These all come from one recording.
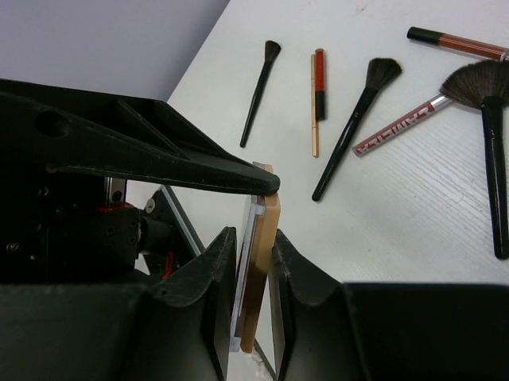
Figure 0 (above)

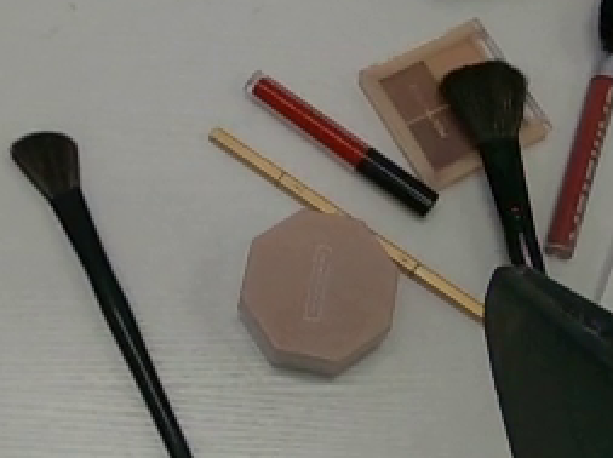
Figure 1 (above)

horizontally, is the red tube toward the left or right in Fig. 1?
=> right
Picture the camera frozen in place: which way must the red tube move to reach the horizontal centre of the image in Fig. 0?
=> left
